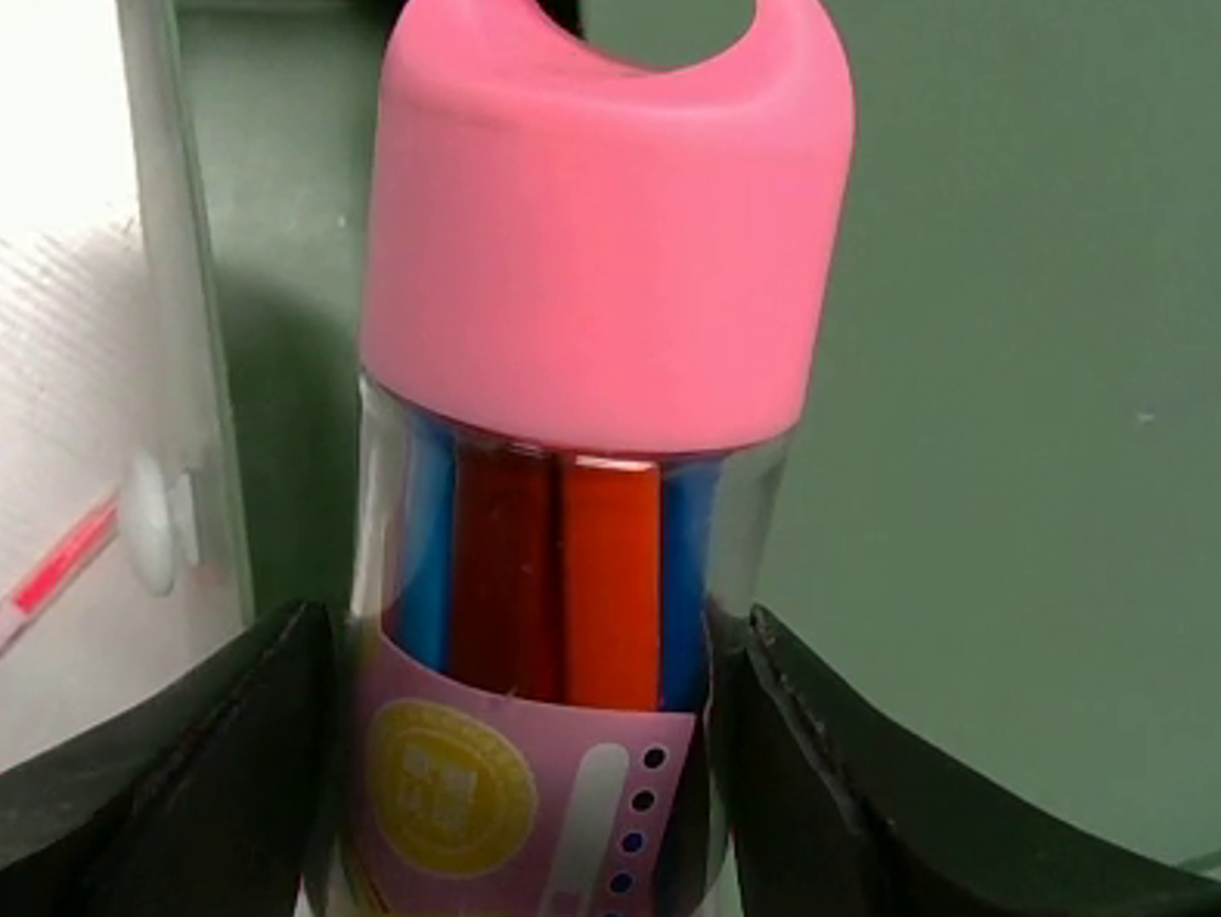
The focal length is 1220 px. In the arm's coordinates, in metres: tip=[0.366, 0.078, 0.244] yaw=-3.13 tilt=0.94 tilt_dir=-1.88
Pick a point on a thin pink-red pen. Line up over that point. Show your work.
Thin pink-red pen: at (7, 621)
Spot straight below the gripper: (489, 615)
Offset right in the image ≈ -0.068 m
Offset up in the image ≈ -0.022 m
Image right, in the arm's axes = (cos(yaw), sin(yaw)) = (cos(-3.13), sin(-3.13)) = (-1.000, -0.012)
Image up, in the arm's axes = (-sin(yaw), cos(yaw)) = (0.012, -1.000)
Move = offset right * image right + offset up * image up = -0.068 * (-1.000, -0.012) + (-0.022) * (0.012, -1.000) = (0.068, 0.023) m
New position = tip + move = (0.366, 0.078) + (0.068, 0.023) = (0.434, 0.101) m
Length of the move = sqrt(0.068^2 + 0.023^2) = 0.072 m
Lined up to begin with (within 0.02 m)? 0.072 >= 0.02, so no
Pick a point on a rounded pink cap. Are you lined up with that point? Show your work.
Rounded pink cap: at (599, 233)
Spot straight below the gripper: (489, 615)
Offset right in the image ≈ -0.012 m, ignoring height (the point only appears right of the landing spot because of the viewpoint)
Offset up in the image ≈ 0.038 m
Image right, in the arm's axes = (cos(yaw), sin(yaw)) = (cos(-3.13), sin(-3.13)) = (-1.000, -0.012)
Image up, in the arm's axes = (-sin(yaw), cos(yaw)) = (0.012, -1.000)
Move = offset right * image right + offset up * image up = -0.012 * (-1.000, -0.012) + 0.038 * (0.012, -1.000) = (0.012, -0.038) m
New position = tip + move = (0.366, 0.078) + (0.012, -0.038) = (0.378, 0.040) m
Length of the move = sqrt(0.012^2 + (-0.038)^2) = 0.040 m
Lined up (within 0.02 m)? 0.040 >= 0.02, so no
